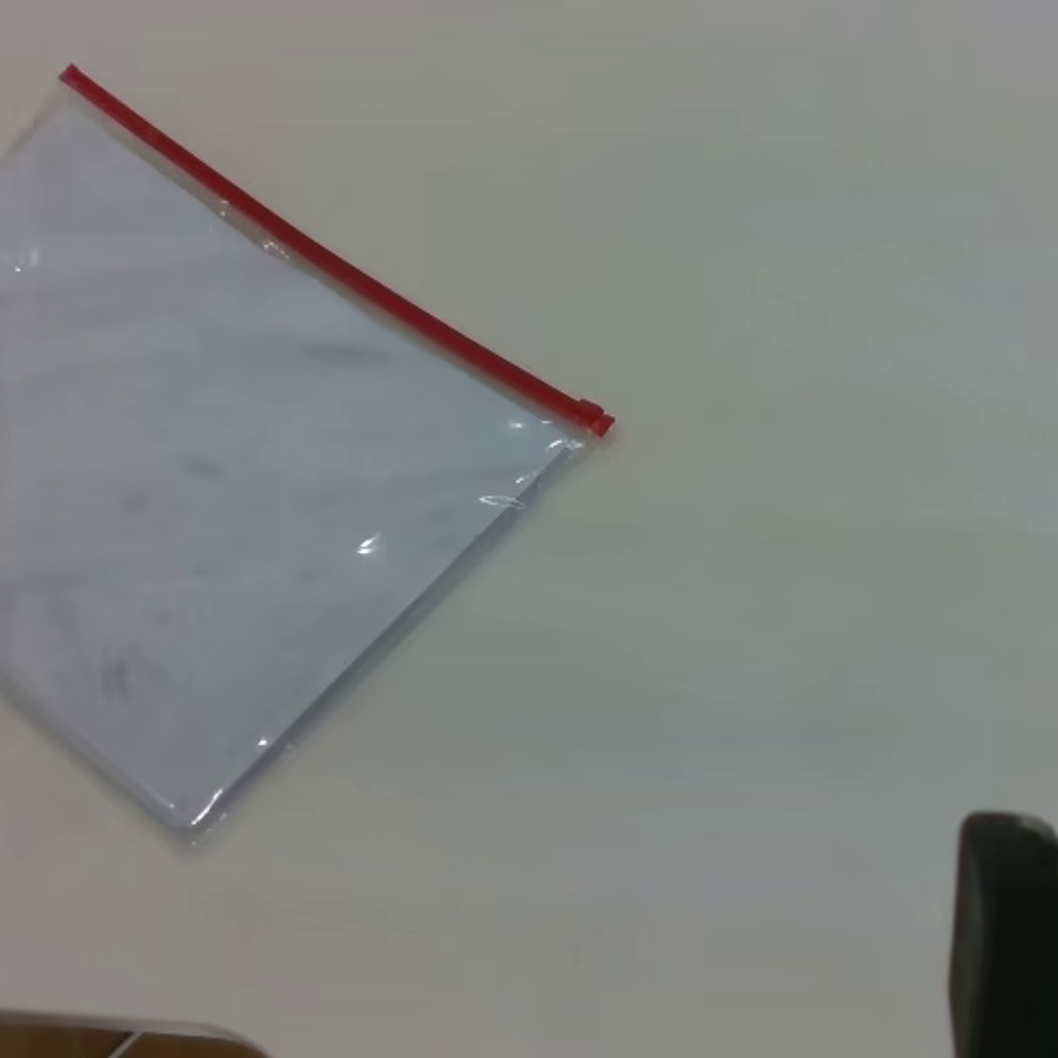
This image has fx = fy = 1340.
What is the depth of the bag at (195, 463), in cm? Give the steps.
Physical size: about 24.0 cm
Endpoints: (36, 712), (332, 252)
Size in the image = sqrt((332 - 36)^2 + (712 - 252)^2) = 547 px
Depth = focal length * physical size / size in the image = 1340 * 24.0 / 547 = 58.8 cm
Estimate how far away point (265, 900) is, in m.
0.473
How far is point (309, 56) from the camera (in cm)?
69.6
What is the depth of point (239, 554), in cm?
54.0
